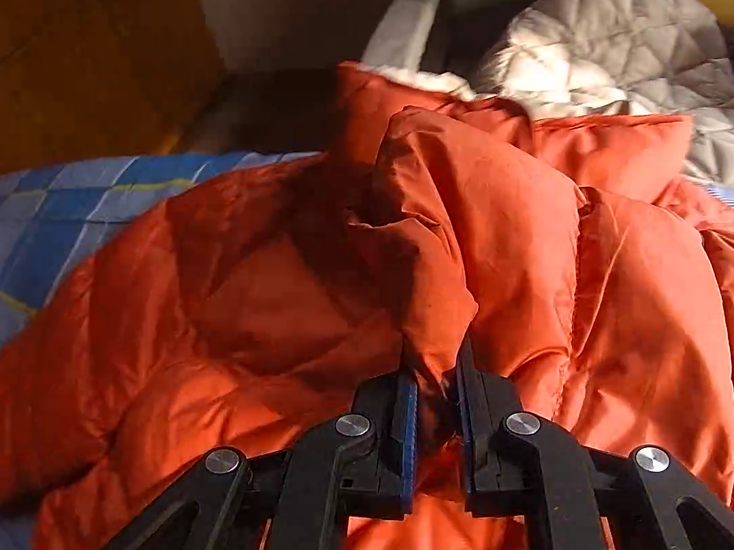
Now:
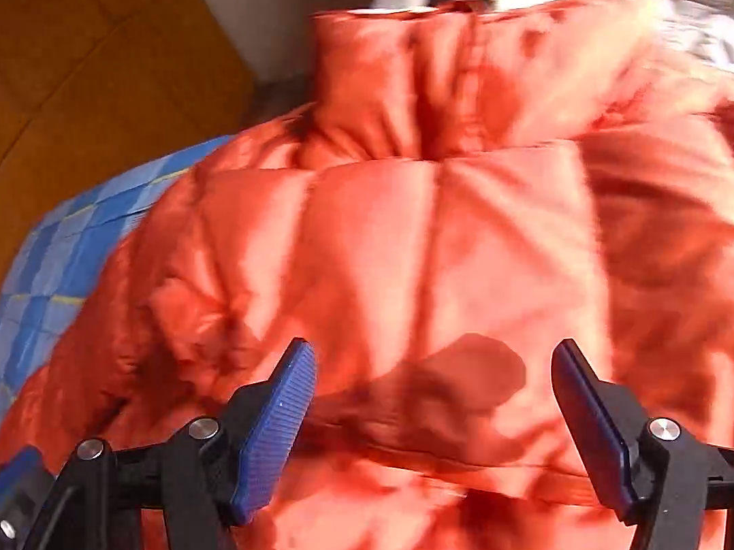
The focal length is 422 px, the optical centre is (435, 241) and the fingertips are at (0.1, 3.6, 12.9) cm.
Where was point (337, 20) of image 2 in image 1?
[368, 83]
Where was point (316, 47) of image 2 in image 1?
[343, 108]
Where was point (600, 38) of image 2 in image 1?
[637, 166]
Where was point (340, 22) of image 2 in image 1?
[371, 87]
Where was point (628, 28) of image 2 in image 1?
[662, 162]
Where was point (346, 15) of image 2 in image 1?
[378, 78]
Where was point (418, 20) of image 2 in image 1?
[463, 110]
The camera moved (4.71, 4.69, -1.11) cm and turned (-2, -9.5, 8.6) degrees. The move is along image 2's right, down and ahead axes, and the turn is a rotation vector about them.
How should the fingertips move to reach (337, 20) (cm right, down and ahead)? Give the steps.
Match in image 1: (368, 83)
Lens distortion: too large to triangulate
Depth ~ 23.6 cm
Right of the camera ~ -6.2 cm
Down from the camera ~ -14.0 cm
Offset = (right, down, depth) - fingertips = (-6.2, -14.0, 23.6) - (0.1, 3.6, 12.9) = (-6.3, -17.6, 10.7) cm
Between the fingers? no
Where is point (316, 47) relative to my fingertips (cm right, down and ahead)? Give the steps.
Match in image 1: (343, 108)
Lens distortion: too large to triangulate
Depth ~ 24.4 cm
Right of the camera ~ -7.6 cm
Down from the camera ~ -12.5 cm
Offset = (right, down, depth) - fingertips = (-7.6, -12.5, 24.4) - (0.1, 3.6, 12.9) = (-7.7, -16.1, 11.5) cm
Between the fingers? no
